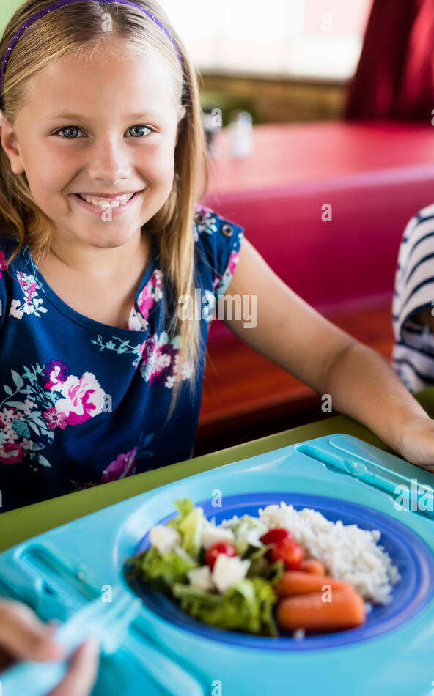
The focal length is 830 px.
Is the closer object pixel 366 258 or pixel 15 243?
pixel 15 243

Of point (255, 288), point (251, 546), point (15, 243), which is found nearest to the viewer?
point (251, 546)

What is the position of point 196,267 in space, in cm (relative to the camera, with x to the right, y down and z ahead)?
(-3, -11, 119)

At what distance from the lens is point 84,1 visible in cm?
97

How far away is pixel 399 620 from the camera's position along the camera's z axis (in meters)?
0.63

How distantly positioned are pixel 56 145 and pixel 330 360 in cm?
47

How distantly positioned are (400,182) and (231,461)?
1799 millimetres

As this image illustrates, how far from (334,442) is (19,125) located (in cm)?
52

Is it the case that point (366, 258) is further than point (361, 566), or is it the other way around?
point (366, 258)

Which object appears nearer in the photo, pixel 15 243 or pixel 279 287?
pixel 15 243

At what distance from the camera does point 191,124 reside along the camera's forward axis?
111 cm

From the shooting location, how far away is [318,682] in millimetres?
560

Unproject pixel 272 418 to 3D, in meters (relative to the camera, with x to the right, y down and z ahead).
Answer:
(0.14, 0.17, 2.05)

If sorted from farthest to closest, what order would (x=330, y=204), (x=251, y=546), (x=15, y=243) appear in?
1. (x=330, y=204)
2. (x=15, y=243)
3. (x=251, y=546)

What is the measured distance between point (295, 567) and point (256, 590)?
0.05 metres

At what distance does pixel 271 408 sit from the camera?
202 cm

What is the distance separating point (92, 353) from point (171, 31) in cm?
42

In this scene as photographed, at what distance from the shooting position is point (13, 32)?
1.00m

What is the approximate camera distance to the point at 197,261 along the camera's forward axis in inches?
47.0

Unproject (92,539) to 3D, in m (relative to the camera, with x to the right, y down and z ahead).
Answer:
(-0.11, 0.16, 0.71)

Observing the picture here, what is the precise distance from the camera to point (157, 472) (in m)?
0.87

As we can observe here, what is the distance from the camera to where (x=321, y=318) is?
121cm

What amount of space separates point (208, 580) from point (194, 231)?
664mm
